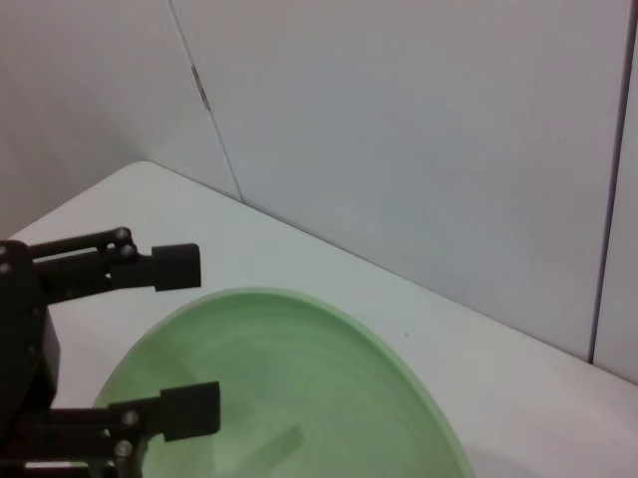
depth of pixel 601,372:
0.433m
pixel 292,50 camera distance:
0.462m
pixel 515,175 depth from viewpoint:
0.380m
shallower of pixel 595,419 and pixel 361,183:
pixel 595,419
